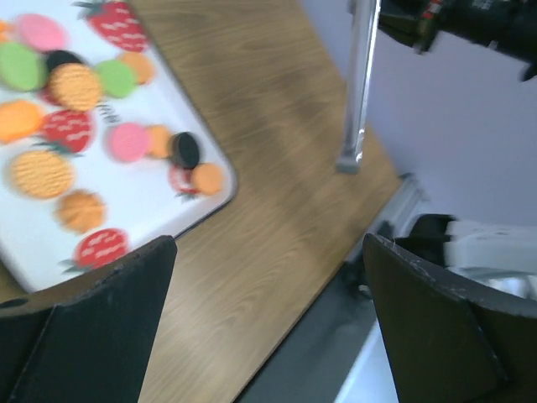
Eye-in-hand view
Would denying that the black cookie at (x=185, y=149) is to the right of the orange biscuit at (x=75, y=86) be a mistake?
yes
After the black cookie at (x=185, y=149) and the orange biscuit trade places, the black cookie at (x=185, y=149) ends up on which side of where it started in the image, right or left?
left
